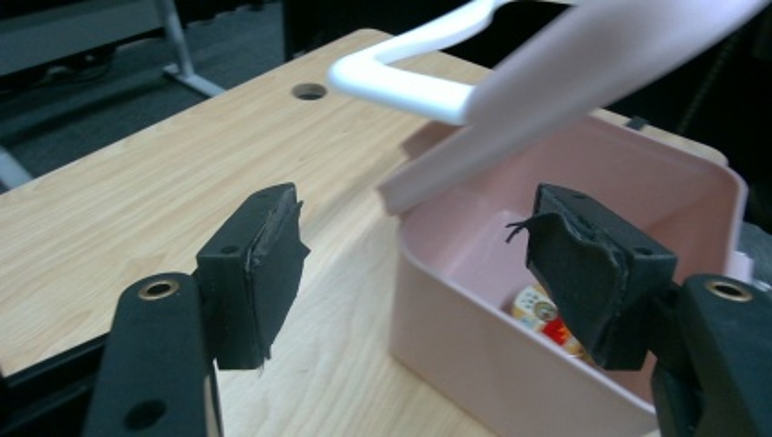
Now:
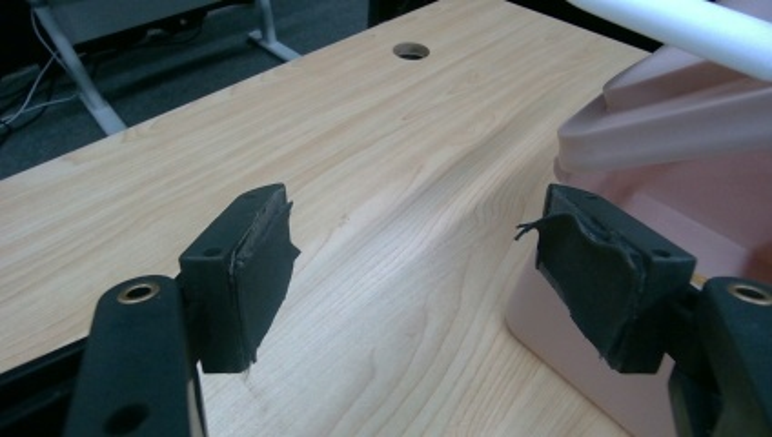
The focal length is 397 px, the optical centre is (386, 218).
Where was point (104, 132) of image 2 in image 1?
[3, 183]
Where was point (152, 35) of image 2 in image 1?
[54, 73]
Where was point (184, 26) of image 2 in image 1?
[91, 62]
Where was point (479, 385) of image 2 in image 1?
[366, 410]
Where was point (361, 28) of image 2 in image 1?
[282, 57]
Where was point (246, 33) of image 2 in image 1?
[161, 68]
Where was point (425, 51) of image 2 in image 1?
[322, 91]
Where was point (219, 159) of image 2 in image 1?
[112, 216]
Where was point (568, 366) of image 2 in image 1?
[442, 381]
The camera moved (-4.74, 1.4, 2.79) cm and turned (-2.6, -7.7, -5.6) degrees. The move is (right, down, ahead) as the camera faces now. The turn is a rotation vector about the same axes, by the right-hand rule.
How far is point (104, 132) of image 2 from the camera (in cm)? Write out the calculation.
In image 1: (3, 183)
Lens distortion: small
With the camera's turn undone = (3, 183) rotated by (2.6, 7.7, 5.6) degrees = (98, 138)
Shift in x = 98 - 104 = -6 px, too small to triangulate
Depth ≈ 140.1 cm
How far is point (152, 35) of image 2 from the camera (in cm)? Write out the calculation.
In image 1: (54, 73)
Lens distortion: small
With the camera's turn undone = (54, 73) rotated by (2.6, 7.7, 5.6) degrees = (146, 40)
Shift in x = 146 - 152 = -6 px, too small to triangulate
Depth ≈ 185.1 cm
